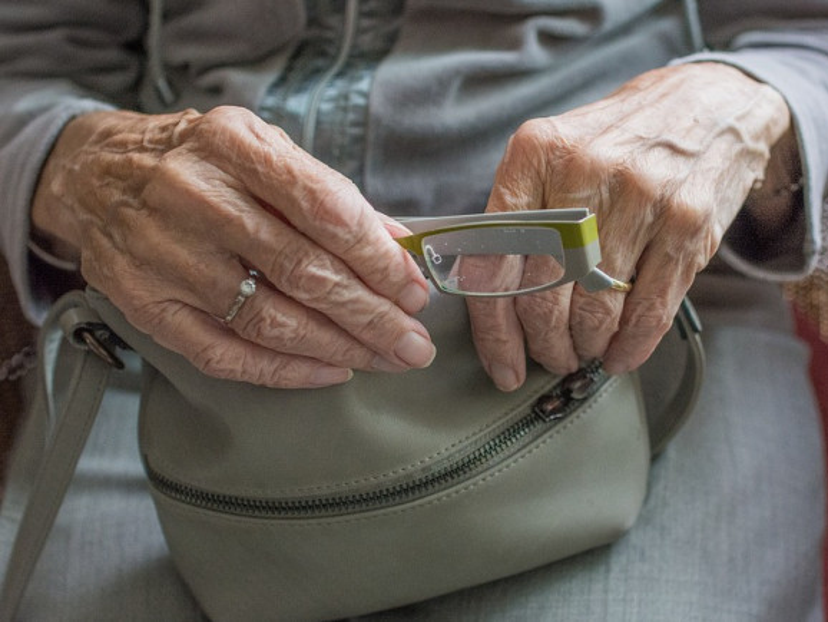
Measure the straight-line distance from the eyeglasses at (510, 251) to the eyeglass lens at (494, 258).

1.8 centimeters

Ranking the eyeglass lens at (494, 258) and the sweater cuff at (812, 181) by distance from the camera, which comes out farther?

The sweater cuff

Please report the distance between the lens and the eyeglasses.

50.3 centimeters

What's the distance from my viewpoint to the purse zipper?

54.1 centimeters

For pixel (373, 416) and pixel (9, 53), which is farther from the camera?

Pixel (9, 53)

